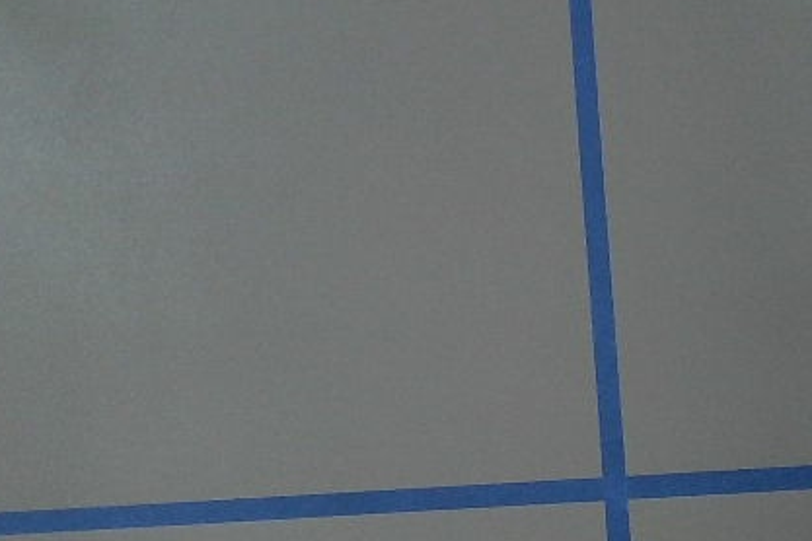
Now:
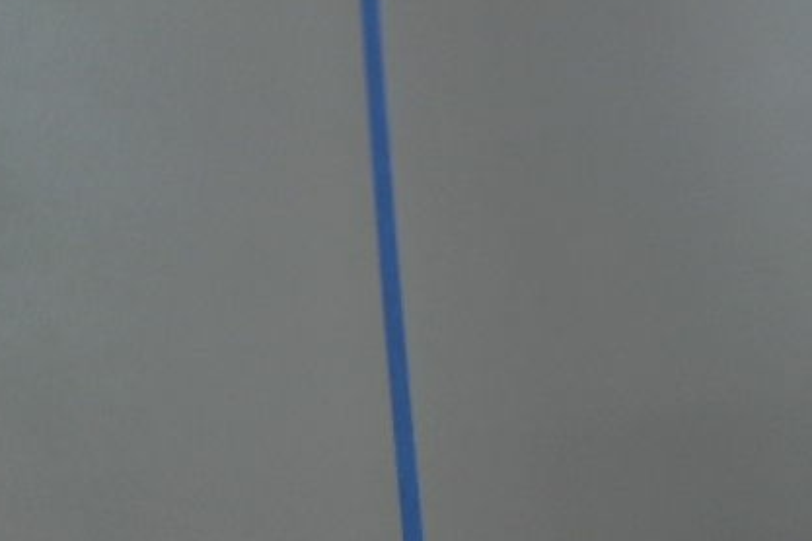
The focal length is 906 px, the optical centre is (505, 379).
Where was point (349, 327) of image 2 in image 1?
[545, 165]
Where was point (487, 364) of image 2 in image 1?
[700, 212]
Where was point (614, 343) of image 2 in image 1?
out of view
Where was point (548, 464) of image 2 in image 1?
[766, 326]
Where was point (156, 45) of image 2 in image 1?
out of view
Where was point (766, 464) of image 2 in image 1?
out of view
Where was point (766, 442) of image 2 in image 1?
out of view
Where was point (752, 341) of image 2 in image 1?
out of view
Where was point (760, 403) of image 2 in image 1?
out of view
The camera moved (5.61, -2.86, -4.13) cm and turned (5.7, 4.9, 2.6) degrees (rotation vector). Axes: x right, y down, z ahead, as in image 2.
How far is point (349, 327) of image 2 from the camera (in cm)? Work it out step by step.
Match in image 1: (545, 165)
Lens distortion: small
Corrected for the turn = (545, 165) rotated by (-5.7, -4.9, -2.6) degrees = (460, 258)
Parallax in x = 460 - 349 = 111 px
Pixels from centre = 460 - 505 = -45 px
Depth = (focal length × move right - pixels from centre × move ahead) / parallax = (906 × 5.61 - (-45) × (-4.13)) / 111 = (5082.66 - 185.85) / 111 = 4896.81 / 111 = 44.1 cm
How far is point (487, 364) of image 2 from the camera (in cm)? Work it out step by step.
Match in image 1: (700, 212)
Lens distortion: small
Corrected for the turn = (700, 212) rotated by (-5.7, -4.9, -2.6) degrees = (613, 299)
Parallax in x = 613 - 487 = 126 px
Pixels from centre = 613 - 505 = 108 px
Depth = (focal length × move right - pixels from centre × move ahead) / parallax = (906 × 5.61 - 108 × (-4.13)) / 126 = (5082.66 - (-446.04)) / 126 = 5528.7 / 126 = 43.9 cm
